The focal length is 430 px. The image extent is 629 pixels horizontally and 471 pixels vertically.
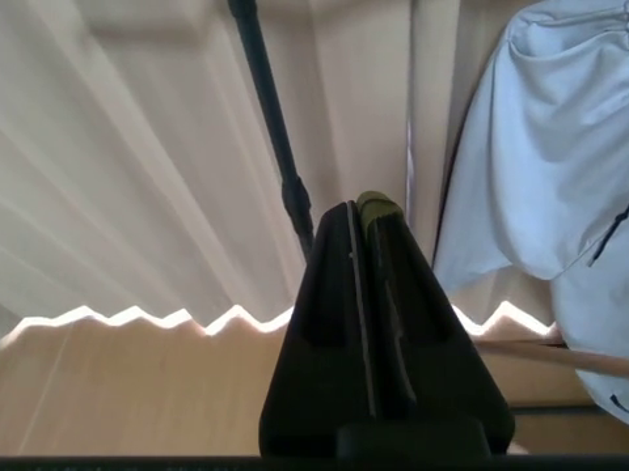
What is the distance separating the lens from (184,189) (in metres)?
0.830

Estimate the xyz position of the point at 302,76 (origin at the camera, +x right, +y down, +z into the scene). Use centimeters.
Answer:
(-1.8, -24.5, 66.2)

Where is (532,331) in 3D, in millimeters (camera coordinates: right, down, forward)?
(631, 278, 1222)

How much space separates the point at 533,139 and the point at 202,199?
0.593m

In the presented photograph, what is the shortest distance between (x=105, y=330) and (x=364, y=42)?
135.9cm

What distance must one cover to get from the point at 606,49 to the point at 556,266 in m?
0.348

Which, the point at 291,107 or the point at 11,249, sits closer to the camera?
the point at 291,107

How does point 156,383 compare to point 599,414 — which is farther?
point 156,383

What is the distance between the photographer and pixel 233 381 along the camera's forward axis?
133.9cm

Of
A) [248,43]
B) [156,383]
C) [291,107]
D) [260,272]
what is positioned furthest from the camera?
[156,383]

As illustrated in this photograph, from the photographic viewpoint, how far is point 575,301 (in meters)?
0.707

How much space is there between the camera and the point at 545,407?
1.135 metres

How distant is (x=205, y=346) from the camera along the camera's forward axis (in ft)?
4.661

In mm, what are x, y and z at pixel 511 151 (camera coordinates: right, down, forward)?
(294, -126, 631)

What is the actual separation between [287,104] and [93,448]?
1.218 m

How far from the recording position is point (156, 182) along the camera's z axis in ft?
2.877

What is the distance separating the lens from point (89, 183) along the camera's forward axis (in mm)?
861

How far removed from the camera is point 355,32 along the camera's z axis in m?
0.584

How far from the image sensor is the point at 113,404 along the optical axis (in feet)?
4.512

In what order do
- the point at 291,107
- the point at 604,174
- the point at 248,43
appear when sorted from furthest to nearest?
the point at 291,107 > the point at 604,174 > the point at 248,43

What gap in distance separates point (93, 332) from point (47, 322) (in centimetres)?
19.3

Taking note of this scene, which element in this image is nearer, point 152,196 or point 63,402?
point 152,196

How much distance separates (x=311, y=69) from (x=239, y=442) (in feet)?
3.440
